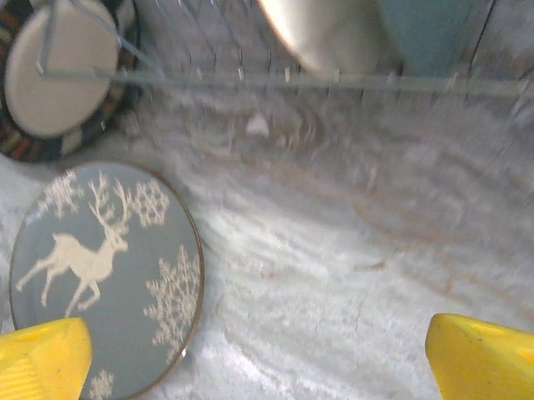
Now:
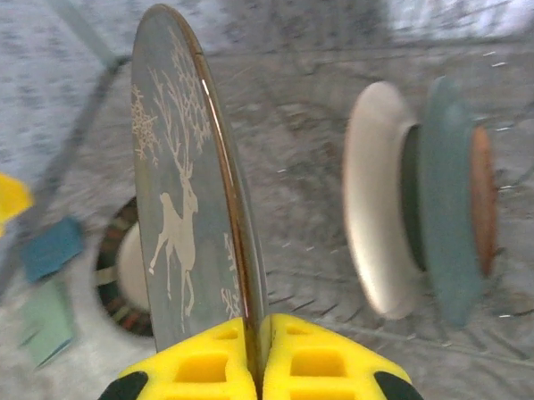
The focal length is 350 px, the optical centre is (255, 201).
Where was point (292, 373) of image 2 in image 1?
moved
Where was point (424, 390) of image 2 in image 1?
[375, 196]
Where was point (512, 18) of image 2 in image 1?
out of view
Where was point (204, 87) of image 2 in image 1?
moved
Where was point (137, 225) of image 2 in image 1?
[22, 34]
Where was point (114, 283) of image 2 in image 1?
[1, 109]
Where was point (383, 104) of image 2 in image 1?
out of view
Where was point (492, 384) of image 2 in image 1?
[465, 179]
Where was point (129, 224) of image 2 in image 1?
[12, 33]
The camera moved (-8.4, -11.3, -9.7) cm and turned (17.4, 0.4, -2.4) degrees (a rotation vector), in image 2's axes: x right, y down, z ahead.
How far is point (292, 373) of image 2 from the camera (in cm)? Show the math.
Match in image 1: it moved, so can't triangulate
Estimated depth: about 7.3 cm
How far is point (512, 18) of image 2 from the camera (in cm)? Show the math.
Match in image 1: out of view, so can't triangulate
Estimated depth: about 47.4 cm
